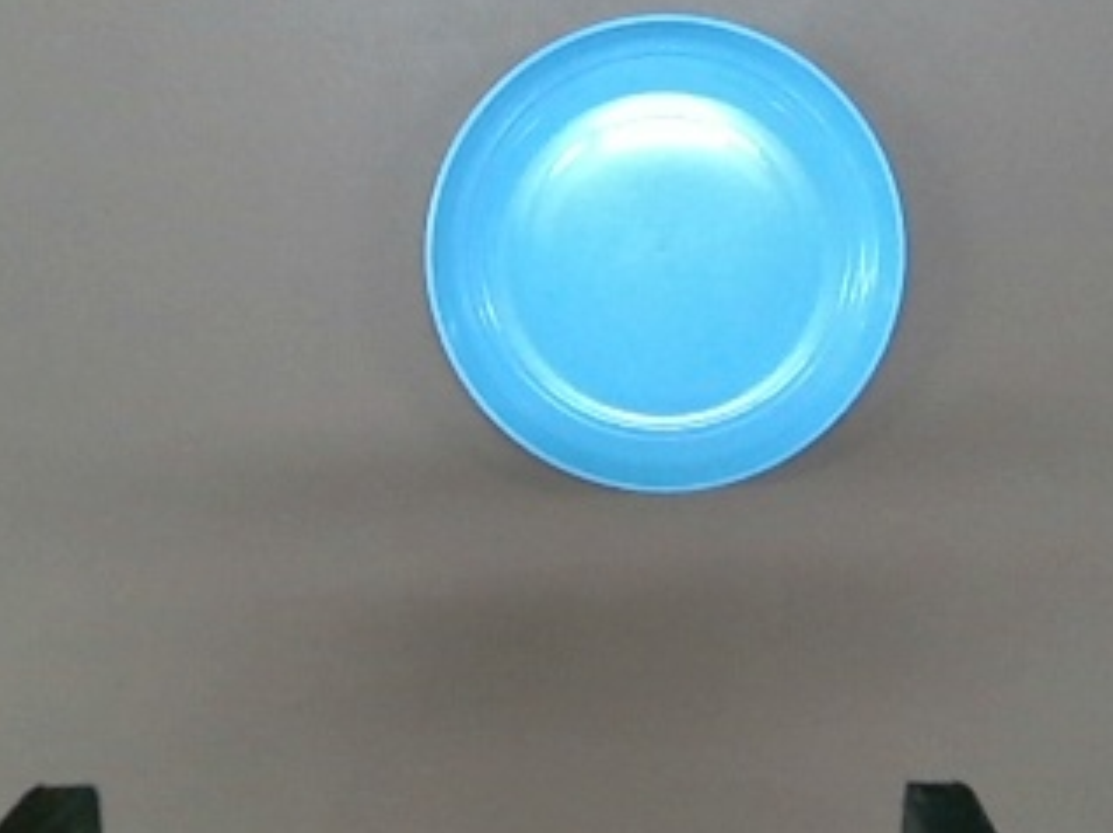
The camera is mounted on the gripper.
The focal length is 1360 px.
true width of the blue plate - 8 in
